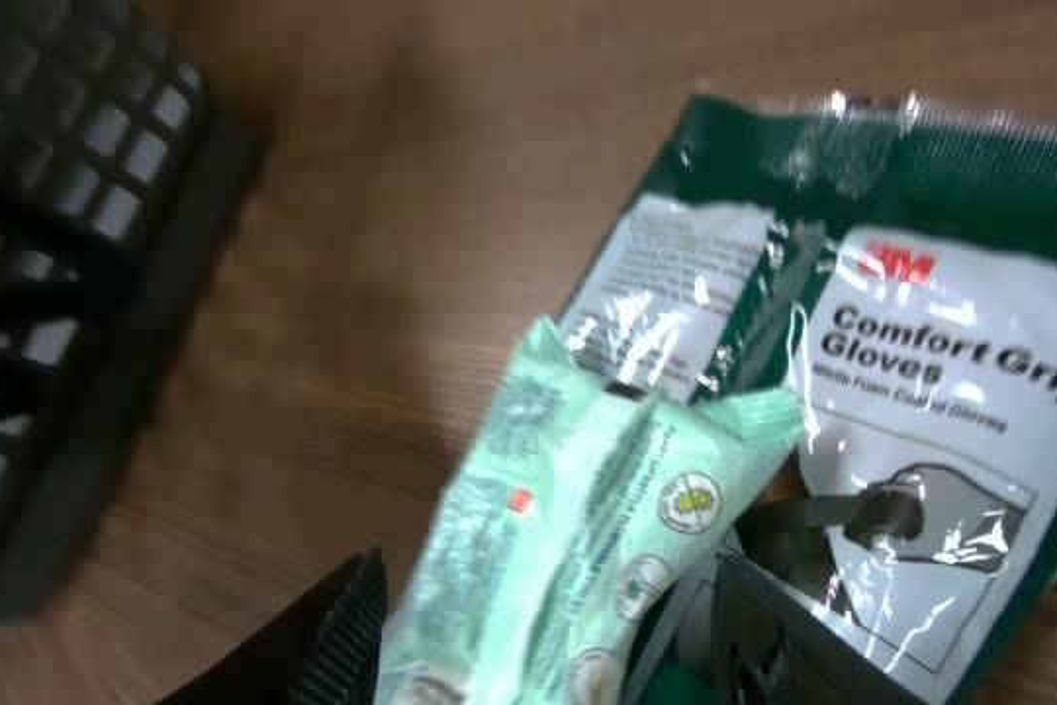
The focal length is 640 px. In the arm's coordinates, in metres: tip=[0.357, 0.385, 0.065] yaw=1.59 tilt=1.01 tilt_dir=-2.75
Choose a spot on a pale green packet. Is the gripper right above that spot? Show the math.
Pale green packet: pixel (603, 486)
Spot straight below the gripper: (630, 604)
Offset right in the image ≈ -0.005 m
Offset up in the image ≈ 0.024 m
Image right, in the arm's axes = (cos(yaw), sin(yaw)) = (cos(1.59), sin(1.59)) = (-0.019, 1.000)
Image up, in the arm's axes = (-sin(yaw), cos(yaw)) = (-1.000, -0.019)
Move = offset right × image right + offset up × image up = -0.005 × (-0.019, 1.000) + 0.024 × (-1.000, -0.019) = (-0.024, -0.005) m
Target = tip + move = (0.357, 0.385) + (-0.024, -0.005) = (0.333, 0.380) m
Distance to move = √((-0.024)² + (-0.005)²) = 0.025 m
Lined up (within 0.02 m)? 0.025 ≥ 0.02, so no
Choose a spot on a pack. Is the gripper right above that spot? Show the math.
Pack: pixel (895, 255)
Spot straight below the gripper: (630, 604)
Offset right in the image ≈ 0.060 m
Offset up in the image ≈ 0.076 m
Image right, in the arm's axes = (cos(yaw), sin(yaw)) = (cos(1.59), sin(1.59)) = (-0.019, 1.000)
Image up, in the arm's axes = (-sin(yaw), cos(yaw)) = (-1.000, -0.019)
Move = offset right × image right + offset up × image up = 0.060 × (-0.019, 1.000) + 0.076 × (-1.000, -0.019) = (-0.077, 0.059) m
Target = tip + move = (0.357, 0.385) + (-0.077, 0.059) = (0.280, 0.444) m
Distance to move = √((-0.077)² + 0.059²) = 0.097 m
Lined up (within 0.02 m)? 0.097 ≥ 0.02, so no
